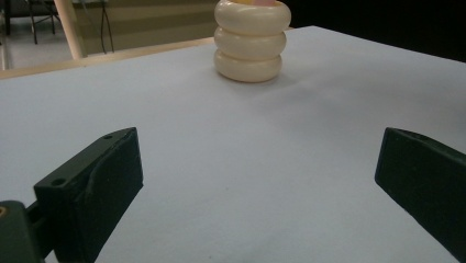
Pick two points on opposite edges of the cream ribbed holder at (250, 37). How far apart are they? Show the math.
True size: about 9.8 cm
Opposite edges: (214, 41), (286, 41)
Apparent size = 286 - 214 = 72 px
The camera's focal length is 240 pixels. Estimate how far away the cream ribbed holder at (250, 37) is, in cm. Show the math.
Distance = focal length * true size / apparent size = 240 * 9.8 / 72 = 32.7 cm
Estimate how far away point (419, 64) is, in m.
0.453
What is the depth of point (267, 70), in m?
0.331
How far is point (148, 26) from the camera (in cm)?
145.1
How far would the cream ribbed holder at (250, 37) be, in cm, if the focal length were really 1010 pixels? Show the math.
Distance = focal length * true size / apparent size = 1010 * 9.8 / 72 = 137.5 cm
